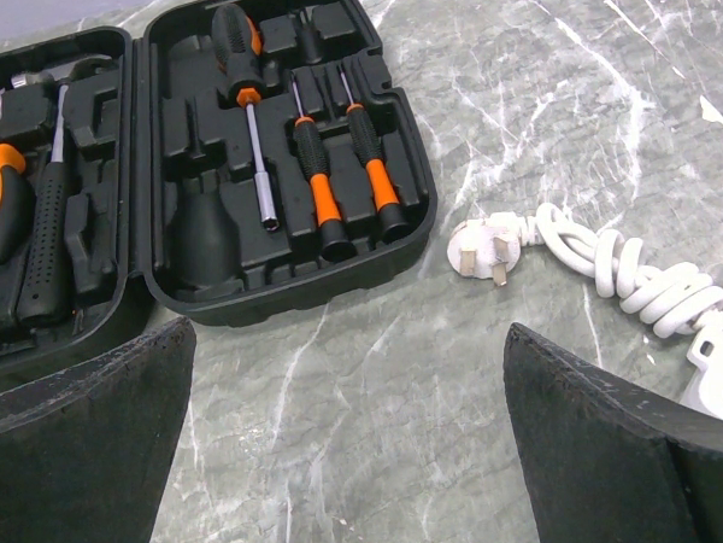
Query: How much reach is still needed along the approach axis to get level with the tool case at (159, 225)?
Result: 10.0 cm
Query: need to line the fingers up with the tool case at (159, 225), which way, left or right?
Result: Left
